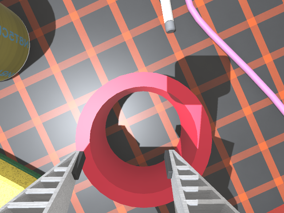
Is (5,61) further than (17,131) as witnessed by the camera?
No

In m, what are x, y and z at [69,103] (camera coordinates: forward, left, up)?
(0.159, 0.073, 0.003)

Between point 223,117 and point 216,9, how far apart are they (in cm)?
10.7

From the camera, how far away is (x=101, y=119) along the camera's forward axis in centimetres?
13.5

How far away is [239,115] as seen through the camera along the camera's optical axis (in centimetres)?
16.0

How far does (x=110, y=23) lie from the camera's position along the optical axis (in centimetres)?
15.7

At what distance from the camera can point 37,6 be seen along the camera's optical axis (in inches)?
6.19

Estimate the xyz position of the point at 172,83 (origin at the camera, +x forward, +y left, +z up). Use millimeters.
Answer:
(111, -21, 16)

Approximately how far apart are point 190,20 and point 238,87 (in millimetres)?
82

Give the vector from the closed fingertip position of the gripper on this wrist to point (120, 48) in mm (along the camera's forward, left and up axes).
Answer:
(60, 10, 87)

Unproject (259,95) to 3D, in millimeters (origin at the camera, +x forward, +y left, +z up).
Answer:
(159, -118, 11)

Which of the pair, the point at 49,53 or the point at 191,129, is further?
the point at 49,53

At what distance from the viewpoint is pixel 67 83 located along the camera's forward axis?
0.159 meters

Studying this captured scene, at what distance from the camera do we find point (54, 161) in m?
0.161

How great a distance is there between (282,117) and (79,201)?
0.222 meters

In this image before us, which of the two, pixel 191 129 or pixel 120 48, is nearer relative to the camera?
pixel 191 129

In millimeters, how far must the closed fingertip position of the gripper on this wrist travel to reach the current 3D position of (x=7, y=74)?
137

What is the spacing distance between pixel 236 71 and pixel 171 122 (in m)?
0.083

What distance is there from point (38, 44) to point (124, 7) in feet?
0.303

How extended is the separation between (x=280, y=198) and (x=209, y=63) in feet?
0.504

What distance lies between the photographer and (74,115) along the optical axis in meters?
0.160

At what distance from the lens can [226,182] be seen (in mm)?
161

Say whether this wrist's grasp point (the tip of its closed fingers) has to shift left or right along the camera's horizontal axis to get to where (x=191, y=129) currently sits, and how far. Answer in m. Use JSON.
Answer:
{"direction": "right", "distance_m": 0.049}

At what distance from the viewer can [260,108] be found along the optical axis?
0.159 m
